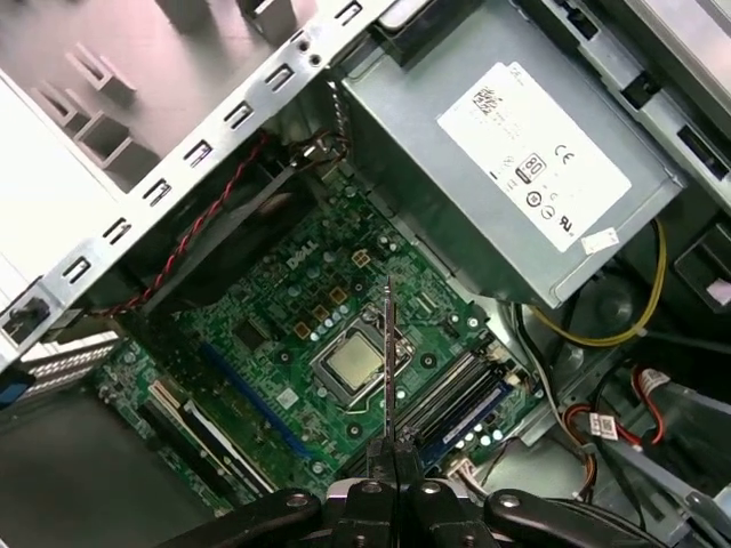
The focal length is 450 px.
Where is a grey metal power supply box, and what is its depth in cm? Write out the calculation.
Location: (514, 166)
Endpoints: (418, 61), (604, 262)
Span in pixels = √((604 - 418)² + (262 - 61)²) = 274 px
True span ≈ 11.7 cm
Distance = focal length × true span / span in pixels = 450 × 11.7 / 274 = 19.2 cm
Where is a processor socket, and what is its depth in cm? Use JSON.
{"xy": [348, 365], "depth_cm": 32.9}
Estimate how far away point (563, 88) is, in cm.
19.1
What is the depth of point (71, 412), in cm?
30.2
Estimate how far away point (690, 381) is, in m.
0.264
